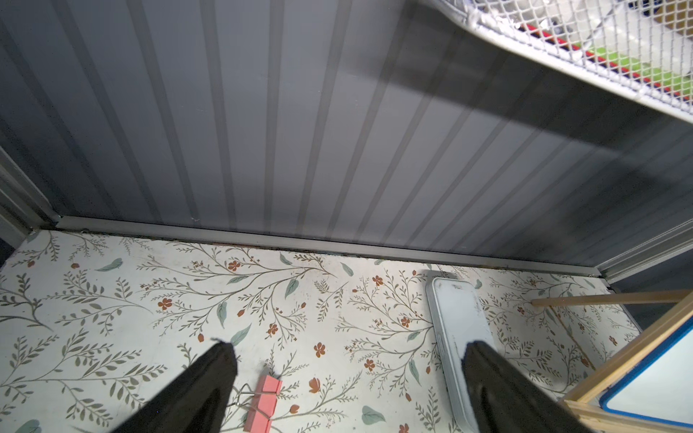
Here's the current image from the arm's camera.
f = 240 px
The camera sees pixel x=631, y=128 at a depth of 0.330 meters.
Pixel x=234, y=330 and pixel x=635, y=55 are 0.437 meters apart.
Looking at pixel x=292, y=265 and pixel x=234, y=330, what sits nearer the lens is pixel x=234, y=330.
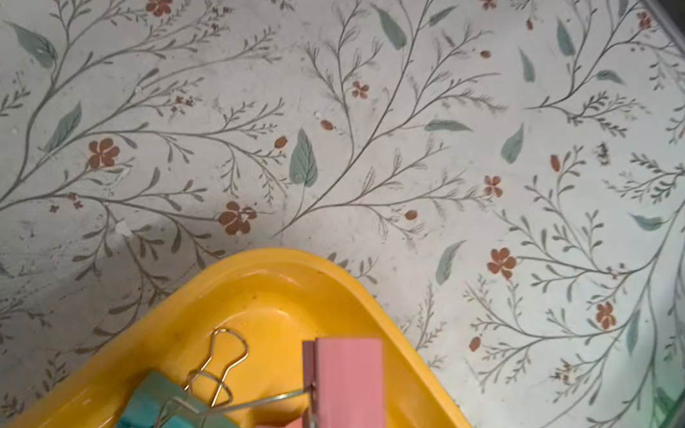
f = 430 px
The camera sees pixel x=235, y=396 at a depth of 0.205 meters.
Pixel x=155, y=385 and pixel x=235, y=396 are 0.038 meters apart.
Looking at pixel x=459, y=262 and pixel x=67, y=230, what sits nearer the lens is pixel x=67, y=230.
